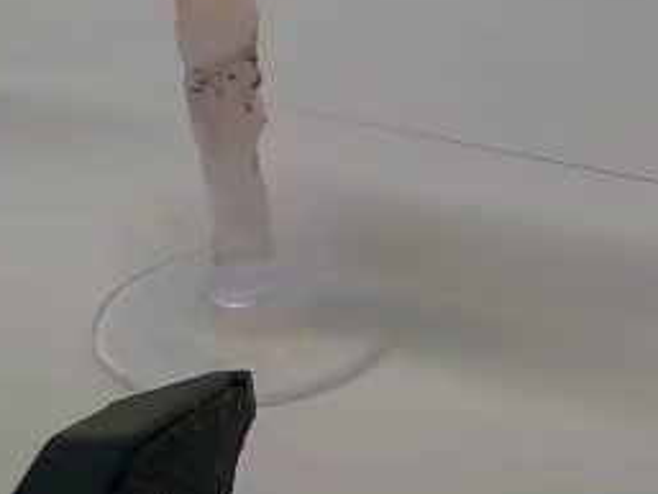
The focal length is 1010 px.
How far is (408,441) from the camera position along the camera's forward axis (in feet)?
0.64

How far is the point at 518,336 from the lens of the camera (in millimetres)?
225

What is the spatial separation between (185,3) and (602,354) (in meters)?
0.11

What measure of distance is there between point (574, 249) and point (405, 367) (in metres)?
0.07

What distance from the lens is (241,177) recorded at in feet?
0.73

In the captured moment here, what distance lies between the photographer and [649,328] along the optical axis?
22.5 cm

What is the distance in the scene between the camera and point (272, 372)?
0.716ft

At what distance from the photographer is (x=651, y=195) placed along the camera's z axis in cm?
28.8

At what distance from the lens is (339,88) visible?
378 mm

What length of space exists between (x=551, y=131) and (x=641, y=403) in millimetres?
152

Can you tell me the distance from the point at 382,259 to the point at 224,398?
0.539 ft

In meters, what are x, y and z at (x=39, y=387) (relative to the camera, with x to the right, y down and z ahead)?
(-0.059, 0.029, 0.219)

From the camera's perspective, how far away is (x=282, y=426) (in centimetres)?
20.2

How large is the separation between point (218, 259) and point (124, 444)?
6.26 inches

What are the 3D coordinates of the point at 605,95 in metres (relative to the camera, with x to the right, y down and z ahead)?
(0.101, -0.056, 0.364)

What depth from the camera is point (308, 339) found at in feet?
0.75

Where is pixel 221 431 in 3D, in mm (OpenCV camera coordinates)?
(-10, 17, 96)

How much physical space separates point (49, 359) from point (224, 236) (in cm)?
4.5
